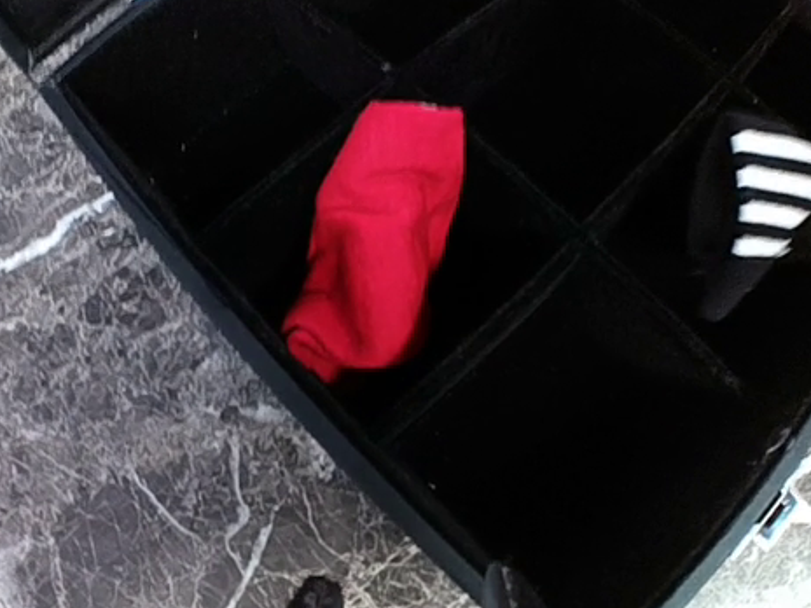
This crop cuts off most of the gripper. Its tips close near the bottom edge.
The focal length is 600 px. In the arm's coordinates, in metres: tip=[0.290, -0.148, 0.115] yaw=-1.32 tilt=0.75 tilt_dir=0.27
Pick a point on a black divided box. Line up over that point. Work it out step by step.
Black divided box: pixel (586, 435)
Where the gripper would land: (415, 570)
Error right in the image ≈ 0.058 m
Error up in the image ≈ 0.032 m
Image right, in the arm's axes = (cos(yaw), sin(yaw)) = (cos(-1.32), sin(-1.32)) = (0.248, -0.969)
Image up, in the arm's axes = (-sin(yaw), cos(yaw)) = (0.969, 0.248)
Move = error right × image right + error up × image up = 0.058 × (0.248, -0.969) + 0.032 × (0.969, 0.248) = (0.045, -0.048) m
Target = tip + move = (0.290, -0.148) + (0.045, -0.048) = (0.335, -0.196) m
Length of the move = √(0.045² + (-0.048)²) = 0.066 m
Already lined up (within 0.02 m)? 0.066 ≥ 0.02, so no
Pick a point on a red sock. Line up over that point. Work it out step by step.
Red sock: pixel (388, 194)
Where the gripper would land: (415, 570)
Error right in the image ≈ -0.005 m
Error up in the image ≈ 0.099 m
Image right, in the arm's axes = (cos(yaw), sin(yaw)) = (cos(-1.32), sin(-1.32)) = (0.248, -0.969)
Image up, in the arm's axes = (-sin(yaw), cos(yaw)) = (0.969, 0.248)
Move = error right × image right + error up × image up = -0.005 × (0.248, -0.969) + 0.099 × (0.969, 0.248) = (0.095, 0.029) m
Target = tip + move = (0.290, -0.148) + (0.095, 0.029) = (0.385, -0.119) m
Length of the move = √(0.095² + 0.029²) = 0.099 m
Already lined up (within 0.02 m)? 0.099 ≥ 0.02, so no
